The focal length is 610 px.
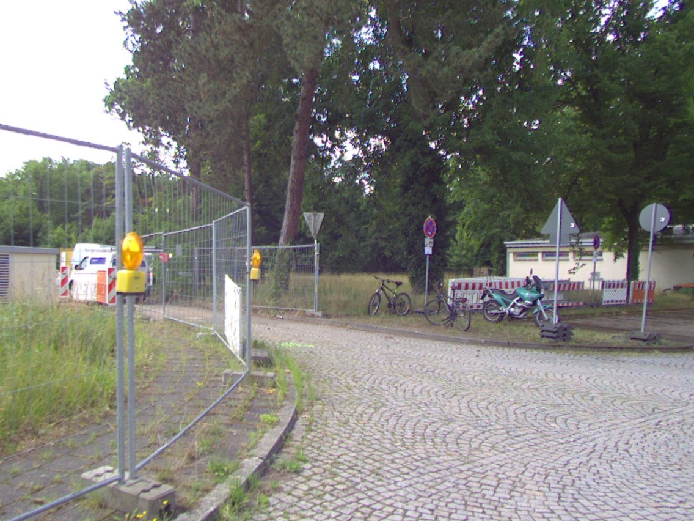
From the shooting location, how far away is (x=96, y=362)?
272 inches

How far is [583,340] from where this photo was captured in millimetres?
13734

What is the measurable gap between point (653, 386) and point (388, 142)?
15285 millimetres

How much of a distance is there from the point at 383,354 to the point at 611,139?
2020 cm

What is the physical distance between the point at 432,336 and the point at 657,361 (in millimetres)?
4203

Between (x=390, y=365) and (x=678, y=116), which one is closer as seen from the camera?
(x=390, y=365)

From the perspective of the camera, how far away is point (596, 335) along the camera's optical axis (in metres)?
14.9

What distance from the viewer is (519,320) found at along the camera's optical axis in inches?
703

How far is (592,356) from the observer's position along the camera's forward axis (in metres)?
11.8

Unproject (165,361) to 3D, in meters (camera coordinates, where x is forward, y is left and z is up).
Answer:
(7.67, 2.37, -1.27)

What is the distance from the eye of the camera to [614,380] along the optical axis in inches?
356

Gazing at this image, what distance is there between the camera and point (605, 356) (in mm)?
12070

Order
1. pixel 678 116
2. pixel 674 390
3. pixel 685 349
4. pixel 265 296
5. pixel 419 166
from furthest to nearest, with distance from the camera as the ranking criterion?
pixel 678 116
pixel 419 166
pixel 265 296
pixel 685 349
pixel 674 390

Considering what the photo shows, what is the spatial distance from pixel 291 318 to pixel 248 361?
827cm

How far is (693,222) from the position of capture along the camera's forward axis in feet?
140

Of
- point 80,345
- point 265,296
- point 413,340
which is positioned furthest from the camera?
point 265,296

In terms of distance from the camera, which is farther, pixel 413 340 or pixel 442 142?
pixel 442 142

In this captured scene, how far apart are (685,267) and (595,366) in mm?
36715

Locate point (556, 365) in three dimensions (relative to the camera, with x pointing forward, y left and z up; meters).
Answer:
(10.36, -3.27, -1.62)

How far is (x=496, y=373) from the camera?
29.5 feet

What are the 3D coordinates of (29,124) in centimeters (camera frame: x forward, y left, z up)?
(268, 150, 62)

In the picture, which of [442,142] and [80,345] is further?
[442,142]

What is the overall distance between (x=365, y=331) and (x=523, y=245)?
39166 millimetres
